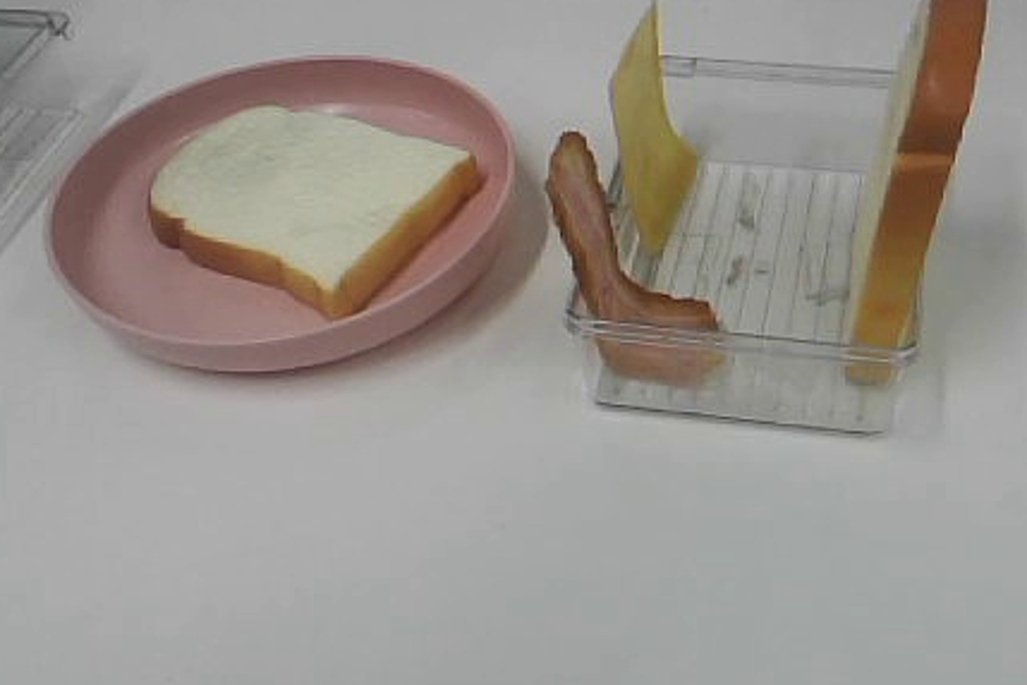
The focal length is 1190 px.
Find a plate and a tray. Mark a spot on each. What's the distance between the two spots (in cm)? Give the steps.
Plate: pixel (183, 312), depth: about 51.8 cm
Tray: pixel (762, 240), depth: about 54.8 cm
Difference across the image: about 25.5 cm
Depth difference = 54.8 - 51.8 = 3.0 cm
Total distance = sqrt(difference across the image^2 + depth difference^2) = sqrt(25.5^2 + 3.0^2) = 25.7 cm
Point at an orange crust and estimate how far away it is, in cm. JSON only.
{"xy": [240, 262], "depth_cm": 52.3}
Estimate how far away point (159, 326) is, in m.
0.51
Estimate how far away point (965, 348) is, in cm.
49.9
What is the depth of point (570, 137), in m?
0.44
